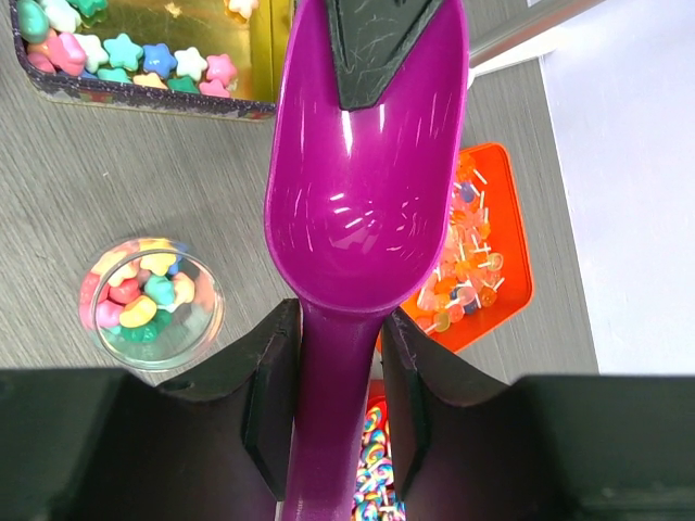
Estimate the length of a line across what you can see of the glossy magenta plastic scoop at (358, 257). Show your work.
Real size ≈ 5.1 cm
Opposite edges: (268, 245), (433, 268)
Apparent size = √((433 − 268)² + (268 − 245)²) = 167 px
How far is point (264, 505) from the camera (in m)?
0.081
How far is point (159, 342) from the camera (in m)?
0.302
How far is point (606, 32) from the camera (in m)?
0.478
